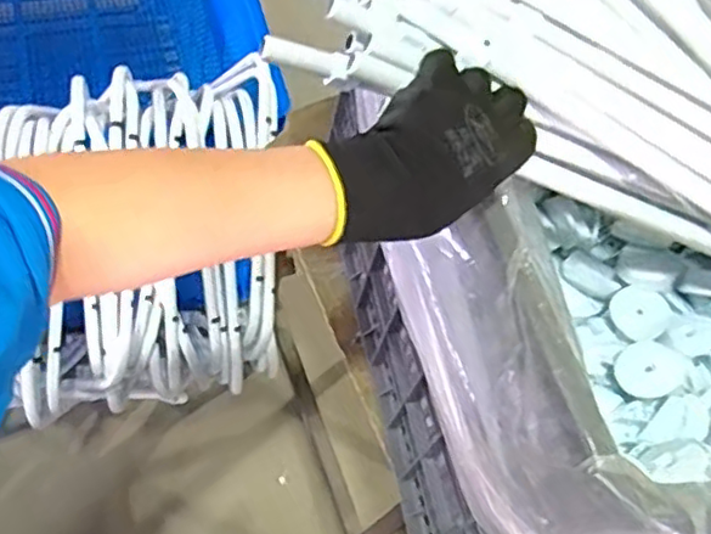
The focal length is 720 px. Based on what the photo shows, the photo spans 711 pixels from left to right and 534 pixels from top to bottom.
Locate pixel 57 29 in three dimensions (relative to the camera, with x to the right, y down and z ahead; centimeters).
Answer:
(-86.3, -68.7, 199.5)

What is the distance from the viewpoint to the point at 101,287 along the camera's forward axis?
1.197ft

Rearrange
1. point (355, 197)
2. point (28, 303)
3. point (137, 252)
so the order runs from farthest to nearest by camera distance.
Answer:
point (355, 197)
point (137, 252)
point (28, 303)

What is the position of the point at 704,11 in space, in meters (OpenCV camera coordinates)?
(0.298, -0.222, 0.704)

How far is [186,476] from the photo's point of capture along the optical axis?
1419mm

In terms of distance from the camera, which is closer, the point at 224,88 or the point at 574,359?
the point at 574,359

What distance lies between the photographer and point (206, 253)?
381 millimetres

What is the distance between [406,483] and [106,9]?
5.813 ft

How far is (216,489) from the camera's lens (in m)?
1.416

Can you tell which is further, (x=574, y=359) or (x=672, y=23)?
(x=672, y=23)

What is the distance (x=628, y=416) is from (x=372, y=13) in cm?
37.2

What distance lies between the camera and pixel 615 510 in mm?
434

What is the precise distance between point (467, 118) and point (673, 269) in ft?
1.098

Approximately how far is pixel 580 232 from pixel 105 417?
108.8cm

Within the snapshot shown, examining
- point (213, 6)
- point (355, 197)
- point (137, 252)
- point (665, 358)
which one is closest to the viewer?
point (137, 252)

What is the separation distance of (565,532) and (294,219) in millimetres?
276

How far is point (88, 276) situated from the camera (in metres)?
0.355

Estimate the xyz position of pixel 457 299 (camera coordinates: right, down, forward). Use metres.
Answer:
(0.075, 0.026, 0.580)

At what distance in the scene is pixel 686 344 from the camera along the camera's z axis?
661 millimetres

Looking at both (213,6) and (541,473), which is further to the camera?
(213,6)

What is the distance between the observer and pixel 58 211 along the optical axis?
333 mm

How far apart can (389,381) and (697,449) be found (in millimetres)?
350

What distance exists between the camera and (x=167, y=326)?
96.6cm
